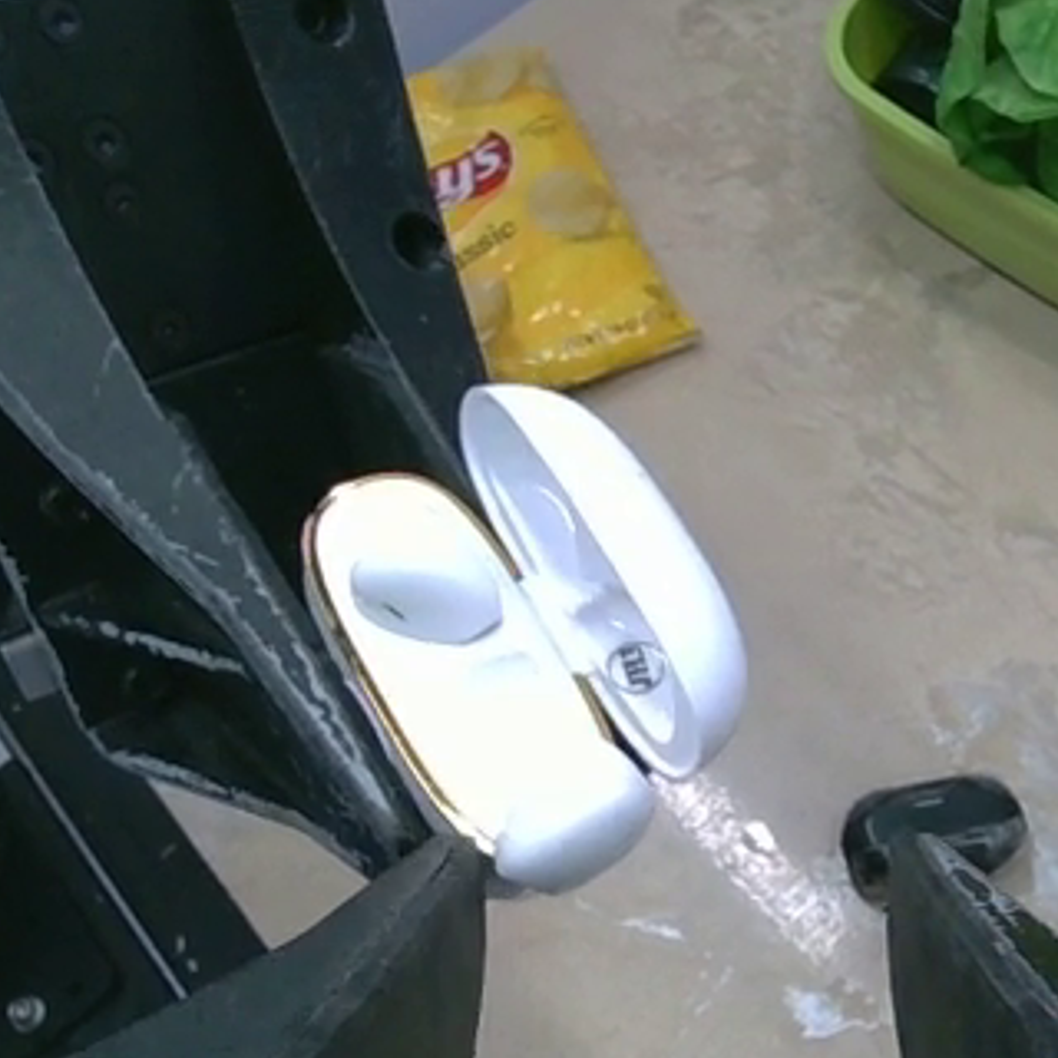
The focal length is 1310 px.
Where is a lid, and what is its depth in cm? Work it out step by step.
Location: (626, 596)
Edge pixels: (494, 383), (720, 745)
Size in pixels = sqrt((720 - 494)^2 + (745 - 383)^2) = 427 px
Actual size ≈ 4.9 cm
Distance = focal length * actual size / size in pixels = 1310 * 4.9 / 427 = 15.0 cm
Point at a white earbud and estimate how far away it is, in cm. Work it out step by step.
Location: (421, 600)
Edge pixels: (359, 605), (501, 600)
Size in pixels = sqrt((501 - 359)^2 + (605 - 600)^2) = 142 px
Actual size ≈ 1.6 cm
Distance = focal length * actual size / size in pixels = 1310 * 1.6 / 142 = 14.8 cm
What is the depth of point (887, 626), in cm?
53.9
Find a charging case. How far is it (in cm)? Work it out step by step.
Location: (540, 646)
Edge pixels: (434, 484), (650, 808)
Size in pixels = sqrt((650 - 434)^2 + (808 - 484)^2) = 389 px
Actual size ≈ 4.8 cm
Distance = focal length * actual size / size in pixels = 1310 * 4.8 / 389 = 16.2 cm
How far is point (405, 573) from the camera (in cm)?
15.2
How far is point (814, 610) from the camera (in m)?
0.549
